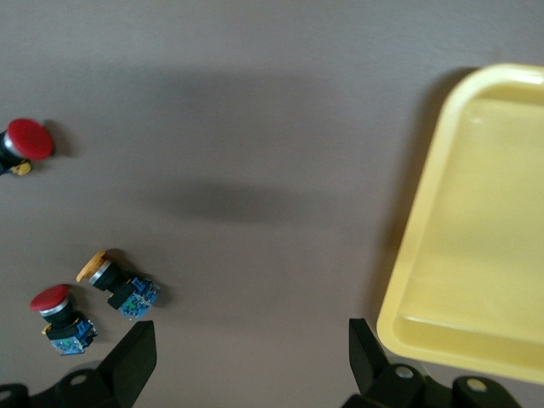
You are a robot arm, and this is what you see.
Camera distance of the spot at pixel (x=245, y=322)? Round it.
14 inches.

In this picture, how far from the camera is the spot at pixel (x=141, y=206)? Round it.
13 inches.

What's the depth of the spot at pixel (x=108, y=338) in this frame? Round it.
16 inches.

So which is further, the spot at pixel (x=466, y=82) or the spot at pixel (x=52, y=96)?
The spot at pixel (x=52, y=96).

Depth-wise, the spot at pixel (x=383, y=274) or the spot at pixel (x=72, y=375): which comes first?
The spot at pixel (x=72, y=375).

